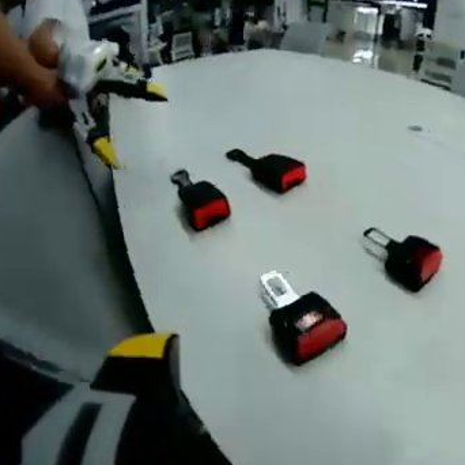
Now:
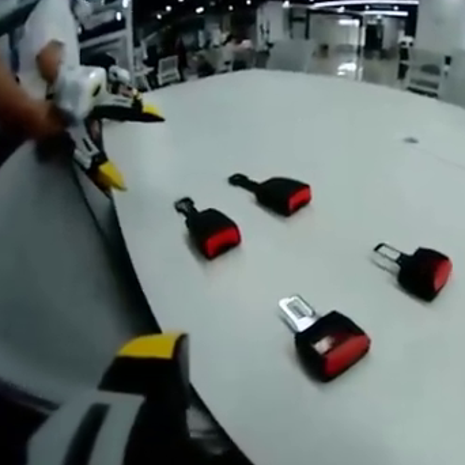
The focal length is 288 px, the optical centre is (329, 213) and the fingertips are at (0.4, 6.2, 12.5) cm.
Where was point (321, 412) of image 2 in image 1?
[293, 398]
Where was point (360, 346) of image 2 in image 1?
[336, 330]
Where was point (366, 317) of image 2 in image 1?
[346, 301]
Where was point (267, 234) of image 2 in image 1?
[258, 210]
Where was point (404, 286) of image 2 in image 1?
[390, 273]
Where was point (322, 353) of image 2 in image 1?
[296, 335]
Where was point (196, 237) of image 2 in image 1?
[187, 208]
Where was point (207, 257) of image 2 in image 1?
[195, 229]
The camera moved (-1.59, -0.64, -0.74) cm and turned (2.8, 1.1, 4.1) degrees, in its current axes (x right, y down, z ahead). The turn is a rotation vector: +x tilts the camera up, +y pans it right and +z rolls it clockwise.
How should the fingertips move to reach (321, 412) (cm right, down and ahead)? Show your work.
Match in image 1: (293, 398)
Lens distortion: too large to triangulate
Estimated depth: about 18.2 cm
Right of the camera: about -0.6 cm
Down from the camera: about 15.2 cm
From the fingertips = (right, down, depth) - fingertips = (-0.6, 15.2, 18.2) - (0.4, 6.2, 12.5) = (-1.0, 9.0, 5.7) cm
Between the fingers? no
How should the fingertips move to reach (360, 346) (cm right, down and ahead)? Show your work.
Match in image 1: (336, 330)
Lens distortion: too large to triangulate
Estimated depth: about 21.3 cm
Right of the camera: about 2.5 cm
Down from the camera: about 10.6 cm
From the fingertips = (right, down, depth) - fingertips = (2.5, 10.6, 21.3) - (0.4, 6.2, 12.5) = (2.1, 4.4, 8.8) cm
Between the fingers? no
